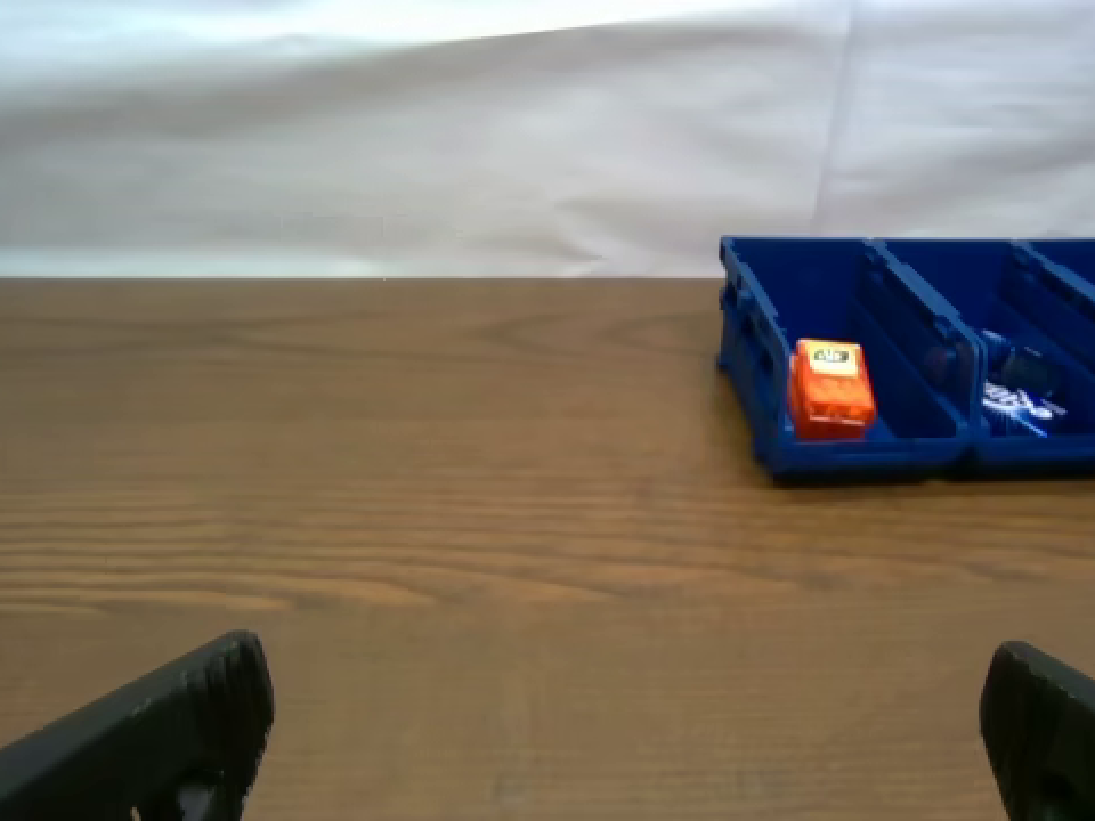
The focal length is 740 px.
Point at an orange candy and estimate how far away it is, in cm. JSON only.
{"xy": [833, 402], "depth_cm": 37.9}
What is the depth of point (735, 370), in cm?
45.6
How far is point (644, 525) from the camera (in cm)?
36.0
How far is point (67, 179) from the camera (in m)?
0.539
